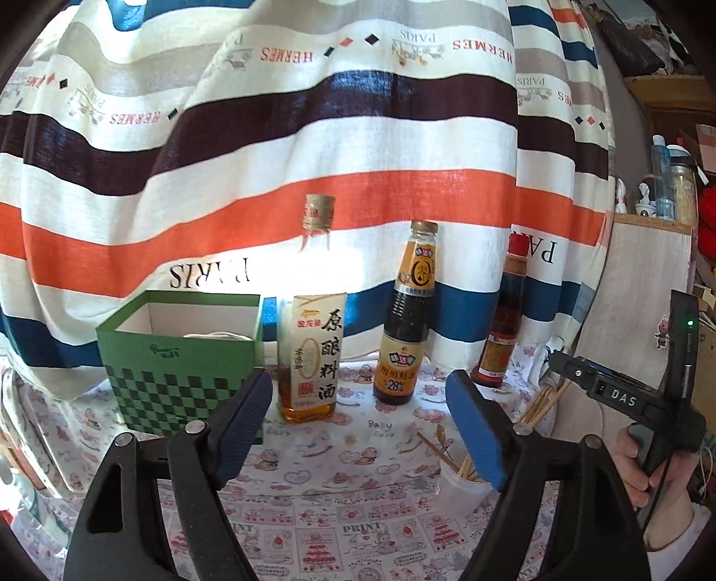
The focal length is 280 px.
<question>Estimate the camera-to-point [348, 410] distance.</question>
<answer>34.0 cm</answer>
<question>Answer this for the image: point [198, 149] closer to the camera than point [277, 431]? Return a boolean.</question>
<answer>true</answer>
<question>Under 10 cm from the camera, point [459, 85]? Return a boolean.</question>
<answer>false</answer>
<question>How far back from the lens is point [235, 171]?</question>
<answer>26.6 cm</answer>
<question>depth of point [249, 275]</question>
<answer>31.0 cm</answer>
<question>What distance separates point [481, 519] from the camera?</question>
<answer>28.4 cm</answer>
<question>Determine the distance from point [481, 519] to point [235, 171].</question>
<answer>58.4 cm</answer>
